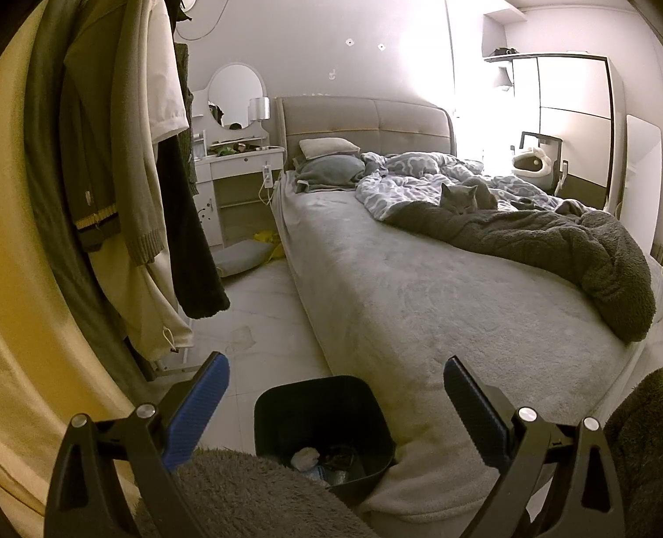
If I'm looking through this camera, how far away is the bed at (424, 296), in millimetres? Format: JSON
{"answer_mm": 450}

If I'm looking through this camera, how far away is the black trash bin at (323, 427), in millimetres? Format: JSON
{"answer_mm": 549}

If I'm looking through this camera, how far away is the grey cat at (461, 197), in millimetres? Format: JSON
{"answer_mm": 652}

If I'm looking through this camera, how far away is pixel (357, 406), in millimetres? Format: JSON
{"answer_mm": 497}

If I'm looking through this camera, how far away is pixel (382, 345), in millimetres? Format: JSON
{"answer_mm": 410}

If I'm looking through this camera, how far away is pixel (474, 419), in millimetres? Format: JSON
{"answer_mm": 76}

